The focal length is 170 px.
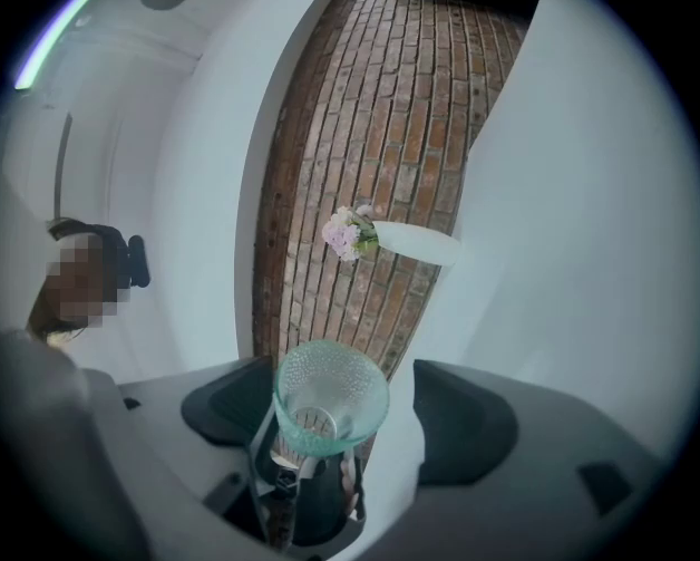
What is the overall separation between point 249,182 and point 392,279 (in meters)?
0.603

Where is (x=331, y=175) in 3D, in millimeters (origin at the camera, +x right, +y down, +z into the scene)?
(-59, -346, 501)

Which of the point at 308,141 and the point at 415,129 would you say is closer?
the point at 415,129

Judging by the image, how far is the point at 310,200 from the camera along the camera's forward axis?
1.793ft

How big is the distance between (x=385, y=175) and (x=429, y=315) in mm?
414

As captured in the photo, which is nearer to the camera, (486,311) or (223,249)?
(486,311)

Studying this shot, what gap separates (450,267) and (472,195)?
0.543ft

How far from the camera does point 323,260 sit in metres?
0.578

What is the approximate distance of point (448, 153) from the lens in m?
0.365

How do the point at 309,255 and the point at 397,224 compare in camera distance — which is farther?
the point at 309,255

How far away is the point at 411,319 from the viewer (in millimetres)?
507

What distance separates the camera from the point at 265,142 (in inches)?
19.02

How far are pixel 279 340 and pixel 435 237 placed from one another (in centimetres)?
78.3

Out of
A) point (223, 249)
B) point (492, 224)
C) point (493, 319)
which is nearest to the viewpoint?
point (493, 319)

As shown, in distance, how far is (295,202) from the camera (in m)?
0.569

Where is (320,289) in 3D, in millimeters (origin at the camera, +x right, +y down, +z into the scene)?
(-108, 33, 608)

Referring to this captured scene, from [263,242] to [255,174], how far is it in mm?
277

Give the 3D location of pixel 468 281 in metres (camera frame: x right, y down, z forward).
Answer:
(0.190, 0.002, 0.239)

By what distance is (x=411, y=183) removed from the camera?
16.67 inches

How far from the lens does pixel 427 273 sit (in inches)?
18.21

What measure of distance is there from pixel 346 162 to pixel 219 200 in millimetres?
510

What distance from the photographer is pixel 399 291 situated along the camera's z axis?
1.652 feet

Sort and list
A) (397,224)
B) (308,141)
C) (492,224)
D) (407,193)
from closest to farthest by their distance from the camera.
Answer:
(492,224)
(397,224)
(407,193)
(308,141)
